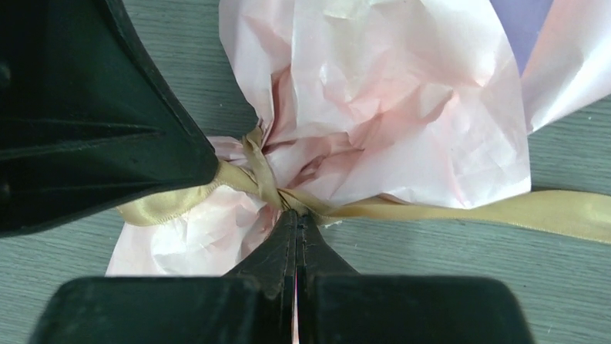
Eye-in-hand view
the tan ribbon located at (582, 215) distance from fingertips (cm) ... 16
